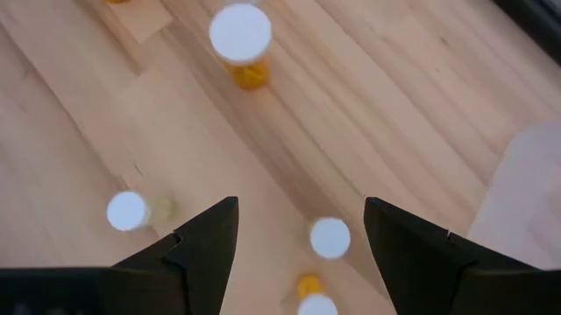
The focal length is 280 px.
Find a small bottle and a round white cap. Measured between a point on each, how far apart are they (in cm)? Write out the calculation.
Small bottle: pixel (133, 214), depth ≈ 19.5 cm
Round white cap: pixel (240, 31), depth ≈ 21.0 cm
Offset across the image ≈ 15.2 cm
Depth offset = 21.0 − 19.5 = 1.5 cm
Distance = √(offset across the image² + depth offset²) = √(15.2² + 1.5²) = 15.3 cm
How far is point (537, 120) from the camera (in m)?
0.260
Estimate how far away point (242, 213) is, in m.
0.253
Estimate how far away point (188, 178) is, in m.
0.259
